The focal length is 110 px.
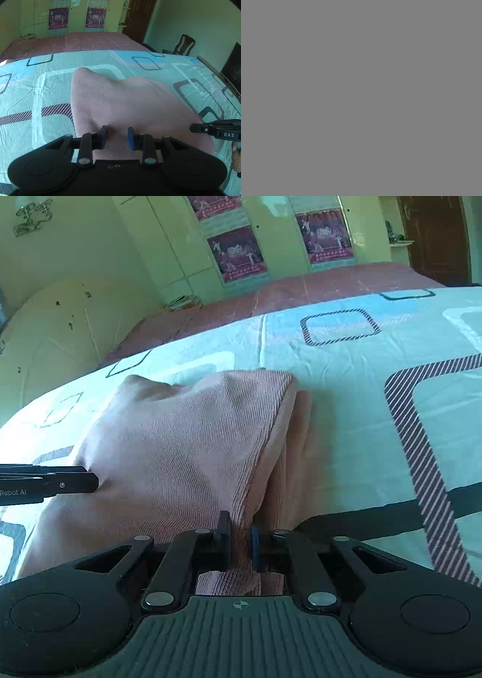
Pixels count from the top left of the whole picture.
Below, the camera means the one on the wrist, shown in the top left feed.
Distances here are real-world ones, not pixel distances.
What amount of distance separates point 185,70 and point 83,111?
557mm

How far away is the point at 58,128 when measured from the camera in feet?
0.583

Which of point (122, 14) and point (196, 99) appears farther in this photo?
point (122, 14)

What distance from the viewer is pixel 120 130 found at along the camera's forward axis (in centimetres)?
17.0

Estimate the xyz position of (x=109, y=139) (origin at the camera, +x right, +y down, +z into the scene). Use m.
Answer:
(-0.011, 0.053, 0.155)

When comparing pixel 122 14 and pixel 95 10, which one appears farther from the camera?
pixel 122 14

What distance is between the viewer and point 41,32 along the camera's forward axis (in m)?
1.430

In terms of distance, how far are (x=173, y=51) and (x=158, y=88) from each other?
99.55 inches

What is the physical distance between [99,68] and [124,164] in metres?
0.308

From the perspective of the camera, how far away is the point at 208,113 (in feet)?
0.998

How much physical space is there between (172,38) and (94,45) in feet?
7.267

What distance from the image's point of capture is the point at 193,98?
342 mm

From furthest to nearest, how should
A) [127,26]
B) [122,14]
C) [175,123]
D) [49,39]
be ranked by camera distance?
[127,26], [122,14], [49,39], [175,123]

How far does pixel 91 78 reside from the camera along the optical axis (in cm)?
23.9

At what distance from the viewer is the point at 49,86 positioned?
0.770 ft

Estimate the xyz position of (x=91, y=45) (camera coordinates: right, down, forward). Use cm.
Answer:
(-27.8, -60.0, 104.8)

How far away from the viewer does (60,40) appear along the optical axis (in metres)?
1.160
